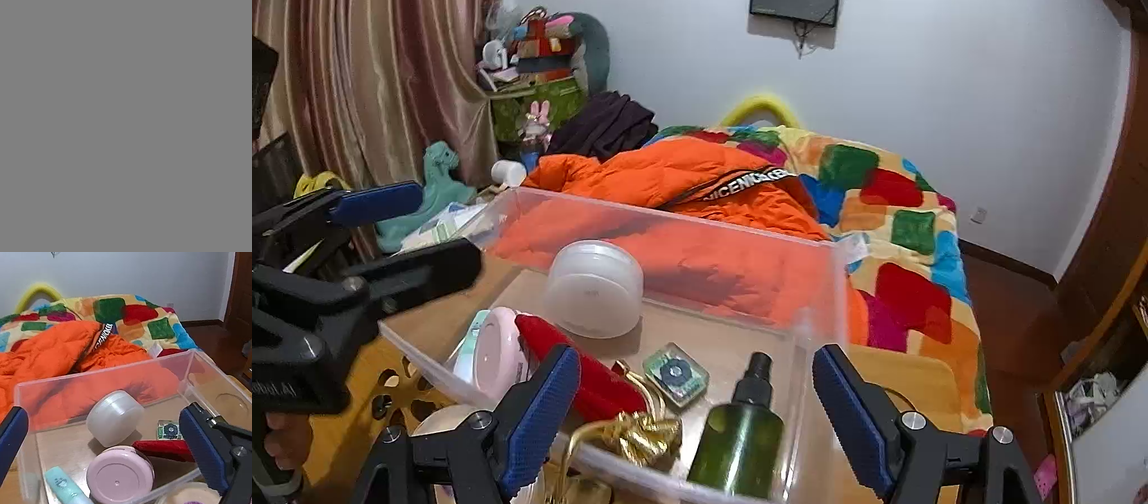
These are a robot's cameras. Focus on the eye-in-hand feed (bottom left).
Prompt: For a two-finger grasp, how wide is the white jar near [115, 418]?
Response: Approximately 58 mm.

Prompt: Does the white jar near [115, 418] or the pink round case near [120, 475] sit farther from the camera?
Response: The white jar.

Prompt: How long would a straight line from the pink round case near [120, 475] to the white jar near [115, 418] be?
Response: Approximately 58 mm.

